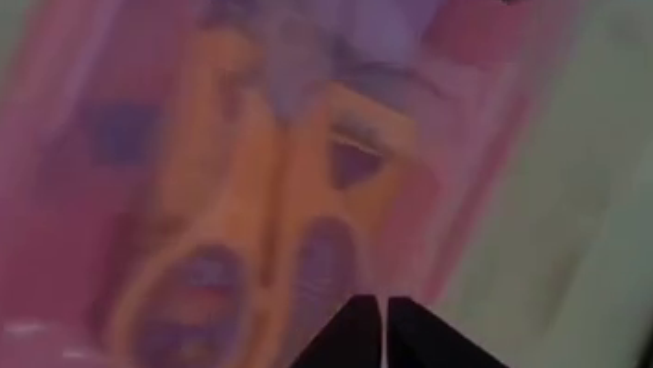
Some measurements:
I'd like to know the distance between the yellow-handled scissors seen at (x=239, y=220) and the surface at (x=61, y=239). 0.059 metres
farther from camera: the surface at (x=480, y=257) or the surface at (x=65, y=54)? the surface at (x=480, y=257)
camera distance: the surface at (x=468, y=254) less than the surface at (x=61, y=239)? nope
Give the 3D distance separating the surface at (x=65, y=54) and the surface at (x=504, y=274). 0.184 metres
